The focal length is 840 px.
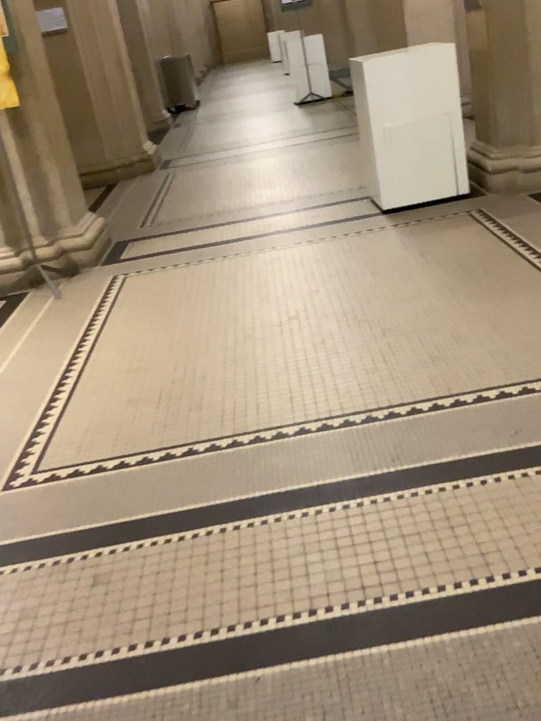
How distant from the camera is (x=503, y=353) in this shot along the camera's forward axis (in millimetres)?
3213

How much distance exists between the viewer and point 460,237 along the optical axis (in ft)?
15.7

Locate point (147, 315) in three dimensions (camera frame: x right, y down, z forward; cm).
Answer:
(-65, -24, 446)

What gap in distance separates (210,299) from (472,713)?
3.12 metres

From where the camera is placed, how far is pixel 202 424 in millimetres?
3118

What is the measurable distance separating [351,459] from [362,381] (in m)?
0.59

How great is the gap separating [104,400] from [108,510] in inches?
35.6

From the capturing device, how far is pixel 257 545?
92.2 inches

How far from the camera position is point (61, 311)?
4.86 meters

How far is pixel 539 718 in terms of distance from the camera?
162 centimetres

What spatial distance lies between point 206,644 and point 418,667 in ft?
1.66

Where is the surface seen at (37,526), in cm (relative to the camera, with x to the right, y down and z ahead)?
(-72, 52, 265)

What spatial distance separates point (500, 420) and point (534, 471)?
1.12 ft

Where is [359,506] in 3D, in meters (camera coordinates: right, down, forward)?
(0.26, 0.42, 2.42)

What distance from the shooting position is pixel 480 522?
7.34ft

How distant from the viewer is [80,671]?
2.00 metres

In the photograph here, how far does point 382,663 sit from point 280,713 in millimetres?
247

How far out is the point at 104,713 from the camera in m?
1.86
